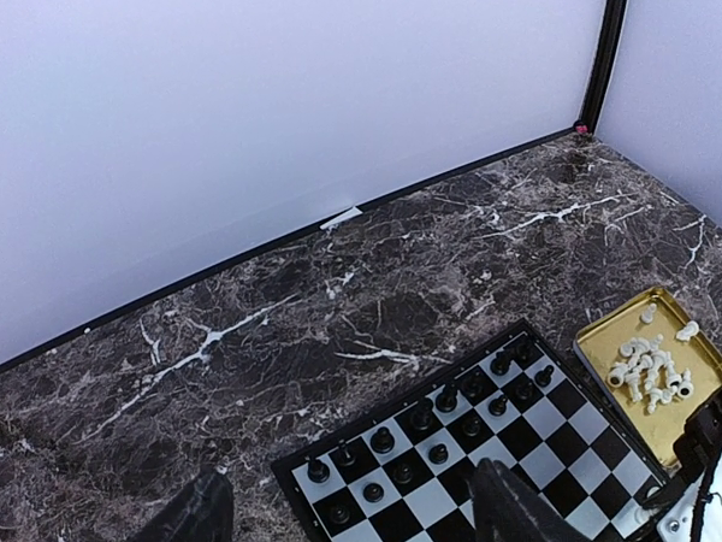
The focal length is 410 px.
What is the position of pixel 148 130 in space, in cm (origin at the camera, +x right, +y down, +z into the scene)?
(-20.8, -13.9, 35.4)

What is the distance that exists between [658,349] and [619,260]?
0.139 m

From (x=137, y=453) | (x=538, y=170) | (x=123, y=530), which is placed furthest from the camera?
(x=538, y=170)

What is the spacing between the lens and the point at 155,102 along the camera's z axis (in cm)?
34.1

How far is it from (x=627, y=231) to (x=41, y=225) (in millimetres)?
737

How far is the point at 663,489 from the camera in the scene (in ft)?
0.678

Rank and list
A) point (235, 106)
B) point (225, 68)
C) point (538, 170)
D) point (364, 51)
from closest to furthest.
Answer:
point (225, 68)
point (235, 106)
point (364, 51)
point (538, 170)

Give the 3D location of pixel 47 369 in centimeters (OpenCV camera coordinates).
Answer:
(-36.5, 11.6, 37.6)

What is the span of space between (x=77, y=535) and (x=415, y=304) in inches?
16.34

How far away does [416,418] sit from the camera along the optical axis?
322 millimetres

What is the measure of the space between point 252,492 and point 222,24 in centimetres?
41.9

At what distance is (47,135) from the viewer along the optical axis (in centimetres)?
29.3

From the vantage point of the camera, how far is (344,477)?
300mm

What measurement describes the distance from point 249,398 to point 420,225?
29.5 cm

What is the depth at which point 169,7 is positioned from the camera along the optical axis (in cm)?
28.8

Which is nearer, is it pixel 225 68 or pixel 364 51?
pixel 225 68

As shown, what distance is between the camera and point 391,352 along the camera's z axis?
397mm

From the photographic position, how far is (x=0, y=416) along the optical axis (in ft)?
1.080

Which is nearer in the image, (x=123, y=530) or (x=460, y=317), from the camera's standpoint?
(x=123, y=530)

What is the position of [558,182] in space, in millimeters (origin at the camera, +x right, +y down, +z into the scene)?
(309, -136, 584)

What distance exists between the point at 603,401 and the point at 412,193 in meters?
0.380

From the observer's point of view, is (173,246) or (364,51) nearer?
(364,51)

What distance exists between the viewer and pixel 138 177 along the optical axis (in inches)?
14.88
